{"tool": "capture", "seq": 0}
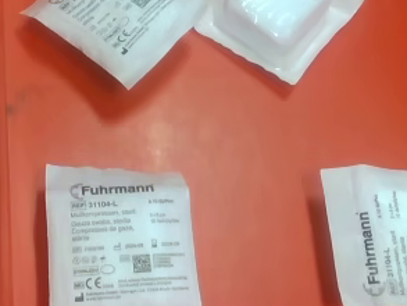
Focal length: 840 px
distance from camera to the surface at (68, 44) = 471 mm
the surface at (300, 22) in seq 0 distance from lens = 477 mm
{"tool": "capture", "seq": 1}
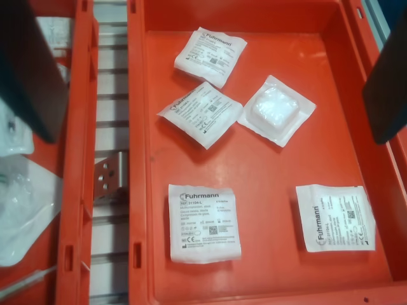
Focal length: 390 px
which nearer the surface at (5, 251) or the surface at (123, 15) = The surface at (5, 251)
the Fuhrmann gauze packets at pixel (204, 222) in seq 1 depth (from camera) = 397 mm
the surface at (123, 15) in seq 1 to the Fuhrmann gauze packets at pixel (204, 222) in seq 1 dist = 326 mm
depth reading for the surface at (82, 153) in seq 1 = 370 mm
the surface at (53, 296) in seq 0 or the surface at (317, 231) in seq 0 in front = The surface at (53, 296) in seq 0
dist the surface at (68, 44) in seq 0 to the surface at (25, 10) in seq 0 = 31 mm
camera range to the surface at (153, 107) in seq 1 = 485 mm
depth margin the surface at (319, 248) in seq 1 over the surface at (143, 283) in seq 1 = 84 mm
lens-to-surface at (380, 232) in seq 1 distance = 442 mm
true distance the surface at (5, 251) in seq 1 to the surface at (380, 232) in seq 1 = 396 mm
